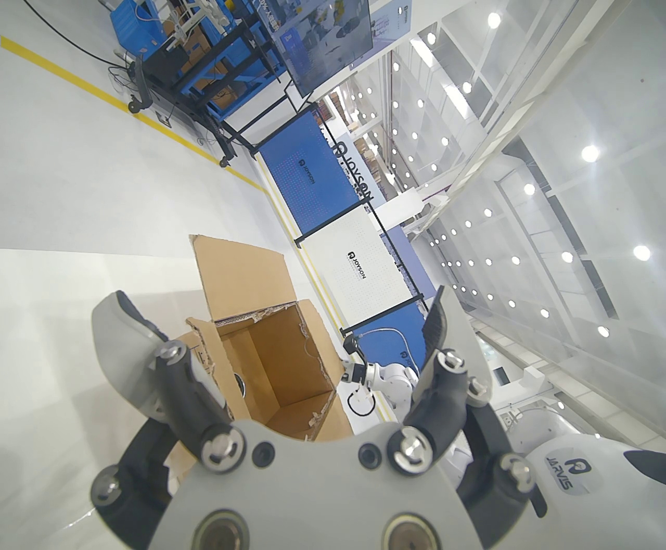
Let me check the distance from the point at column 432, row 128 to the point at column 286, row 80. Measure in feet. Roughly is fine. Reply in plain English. The distance from the point at column 432, row 128 to the point at column 286, row 80 is 15 feet.
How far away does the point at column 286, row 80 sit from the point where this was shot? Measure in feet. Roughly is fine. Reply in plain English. The camera is separated from the point at column 286, row 80 by 8 feet.
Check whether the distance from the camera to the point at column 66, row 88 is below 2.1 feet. no
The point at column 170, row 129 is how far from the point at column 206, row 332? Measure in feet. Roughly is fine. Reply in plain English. Measured point to point, the point at column 206, row 332 and the point at column 170, row 129 are 8 feet apart.
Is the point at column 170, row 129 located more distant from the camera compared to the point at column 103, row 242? yes
